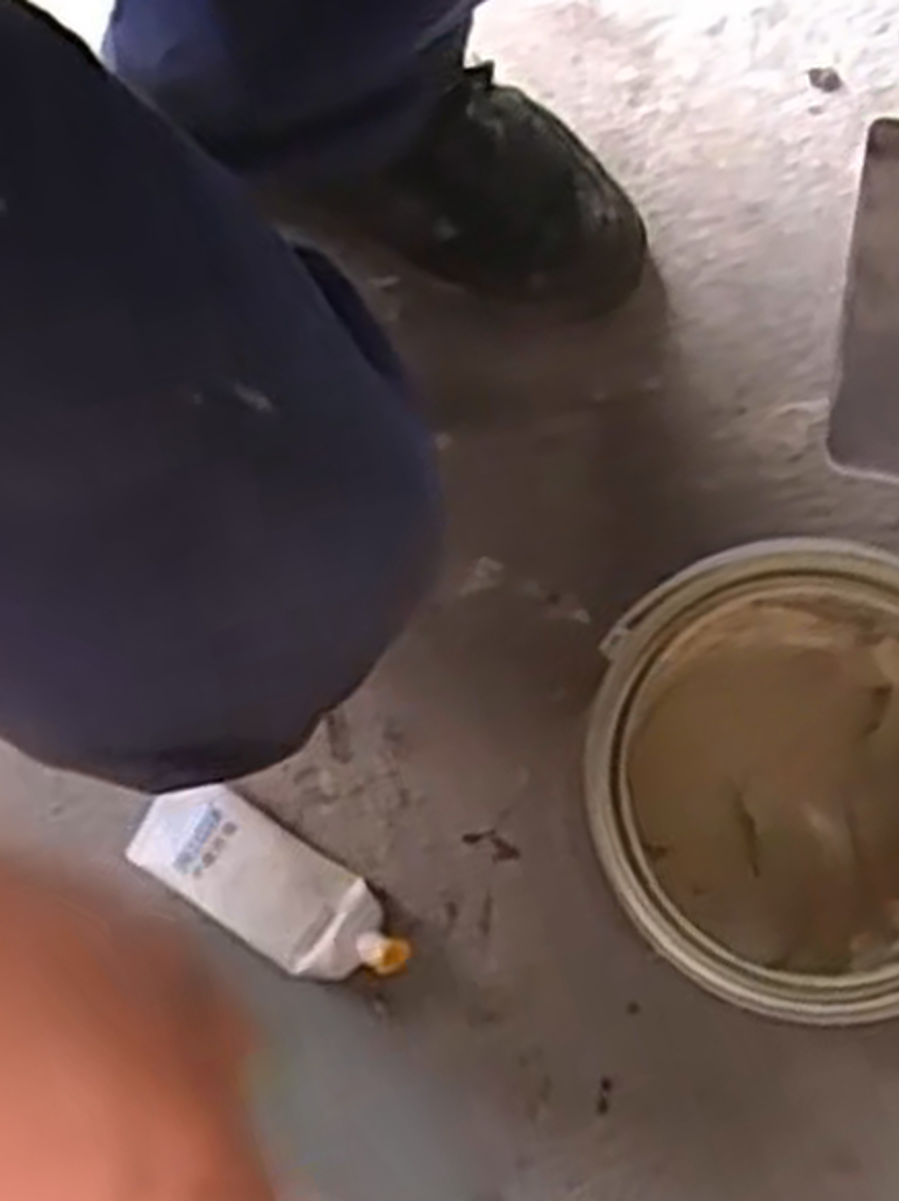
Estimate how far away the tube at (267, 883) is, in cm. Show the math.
Opposite edges: (151, 802), (397, 972)
Actual size ≈ 12.7 cm
Apparent size = √((397 − 151)² + (972 − 802)²) = 299 px
Focal length ≈ 1560 px
Distance = focal length × actual size ÷ apparent size = 1560 × 12.7 ÷ 299 = 66.3 cm
